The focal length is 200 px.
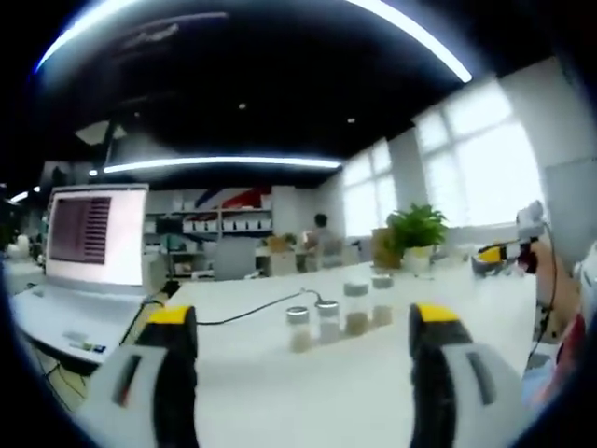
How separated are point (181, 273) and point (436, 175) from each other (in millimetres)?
5822

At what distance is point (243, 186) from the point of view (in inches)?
208.70

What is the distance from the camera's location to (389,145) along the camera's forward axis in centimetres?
306.6

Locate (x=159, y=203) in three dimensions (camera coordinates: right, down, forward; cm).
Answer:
(-395.1, -48.3, 423.1)

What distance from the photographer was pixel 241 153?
361.2 cm

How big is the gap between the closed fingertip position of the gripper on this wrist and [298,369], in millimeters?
249

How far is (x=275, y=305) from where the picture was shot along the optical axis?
0.62 m

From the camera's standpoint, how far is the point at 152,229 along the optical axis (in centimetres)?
394.3

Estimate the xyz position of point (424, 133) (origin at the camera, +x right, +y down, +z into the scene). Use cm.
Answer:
(184.2, -133.1, 231.7)

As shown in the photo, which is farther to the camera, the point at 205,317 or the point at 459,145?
the point at 459,145

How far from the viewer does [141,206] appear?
0.32 m

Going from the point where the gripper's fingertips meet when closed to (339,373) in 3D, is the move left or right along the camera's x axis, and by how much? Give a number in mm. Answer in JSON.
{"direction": "right", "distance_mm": 61}

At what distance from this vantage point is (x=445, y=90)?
1715 millimetres

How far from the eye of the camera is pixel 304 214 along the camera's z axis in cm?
572.7

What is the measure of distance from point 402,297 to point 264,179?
5370 mm

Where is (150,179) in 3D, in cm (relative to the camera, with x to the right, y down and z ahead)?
(-409.7, -112.3, 393.2)

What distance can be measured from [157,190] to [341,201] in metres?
5.11

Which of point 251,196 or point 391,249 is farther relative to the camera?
point 251,196

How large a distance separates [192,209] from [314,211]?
11.729 ft

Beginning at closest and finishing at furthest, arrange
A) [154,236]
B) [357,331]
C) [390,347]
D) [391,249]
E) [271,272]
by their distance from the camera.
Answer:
[390,347] < [357,331] < [391,249] < [271,272] < [154,236]

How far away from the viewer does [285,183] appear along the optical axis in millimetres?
5703

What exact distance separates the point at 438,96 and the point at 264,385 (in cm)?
333.7

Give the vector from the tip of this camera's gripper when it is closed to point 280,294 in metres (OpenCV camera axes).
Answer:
(-0.094, 0.251, 0.638)

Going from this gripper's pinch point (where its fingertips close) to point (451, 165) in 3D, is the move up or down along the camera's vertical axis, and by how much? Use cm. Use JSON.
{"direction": "up", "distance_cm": 80.3}

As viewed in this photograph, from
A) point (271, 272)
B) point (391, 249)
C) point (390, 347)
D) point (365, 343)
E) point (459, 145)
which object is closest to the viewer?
point (390, 347)

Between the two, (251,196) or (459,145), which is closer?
(459,145)

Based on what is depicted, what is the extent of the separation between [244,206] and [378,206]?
3.45 meters
